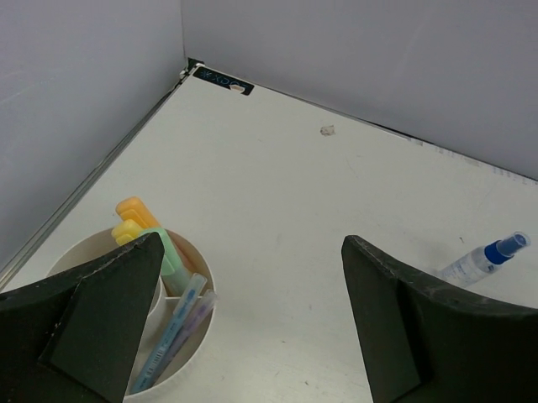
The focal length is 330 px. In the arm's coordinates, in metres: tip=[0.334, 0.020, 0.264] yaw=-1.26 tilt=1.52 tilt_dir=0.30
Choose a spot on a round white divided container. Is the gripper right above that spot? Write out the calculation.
Round white divided container: at (99, 243)
Where the gripper would land: (216, 357)
Gap right in the image ≈ -0.122 m
Gap up in the image ≈ 0.077 m
Image right, in the arm's axes = (cos(yaw), sin(yaw)) = (cos(-1.26), sin(-1.26)) = (0.306, -0.952)
Image up, in the arm's axes = (-sin(yaw), cos(yaw)) = (0.952, 0.306)
Move = gap right × image right + gap up × image up = -0.122 × (0.306, -0.952) + 0.077 × (0.952, 0.306) = (0.036, 0.140) m
Target = tip + move = (0.334, 0.020) + (0.036, 0.140) = (0.370, 0.160) m
Length of the move = √(0.036² + 0.140²) = 0.145 m
Lined up (within 0.02 m)? 0.145 ≥ 0.02, so no
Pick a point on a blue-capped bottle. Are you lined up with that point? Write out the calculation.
Blue-capped bottle: at (482, 260)
Where the gripper would land: (216, 357)
Gap right in the image ≈ 0.279 m
Gap up in the image ≈ 0.090 m
Image right, in the arm's axes = (cos(yaw), sin(yaw)) = (cos(-1.26), sin(-1.26)) = (0.306, -0.952)
Image up, in the arm's axes = (-sin(yaw), cos(yaw)) = (0.952, 0.306)
Move = gap right × image right + gap up × image up = 0.279 × (0.306, -0.952) + 0.090 × (0.952, 0.306) = (0.171, -0.238) m
Target = tip + move = (0.334, 0.020) + (0.171, -0.238) = (0.505, -0.218) m
Length of the move = √(0.171² + (-0.238)²) = 0.293 m
Lined up (within 0.02 m)? 0.293 ≥ 0.02, so no
